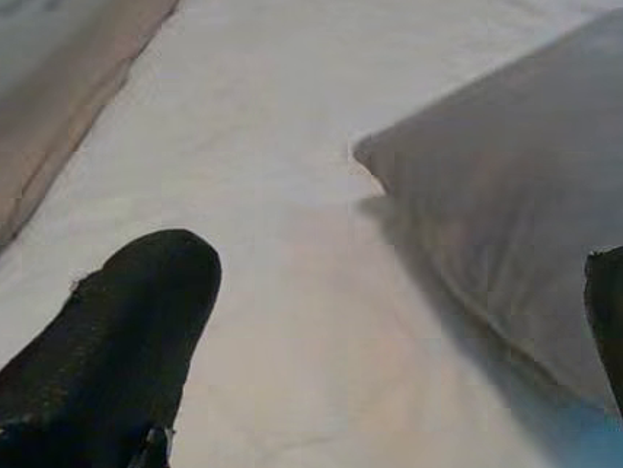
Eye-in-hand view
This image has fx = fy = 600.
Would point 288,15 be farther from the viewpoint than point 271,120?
yep
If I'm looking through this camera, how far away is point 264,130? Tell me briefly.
0.576 metres from the camera.
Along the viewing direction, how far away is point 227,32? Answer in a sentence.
It's about 0.809 metres away.
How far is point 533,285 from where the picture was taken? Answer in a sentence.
I'd estimate 0.256 metres.
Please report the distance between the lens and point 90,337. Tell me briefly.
0.069 metres or so.
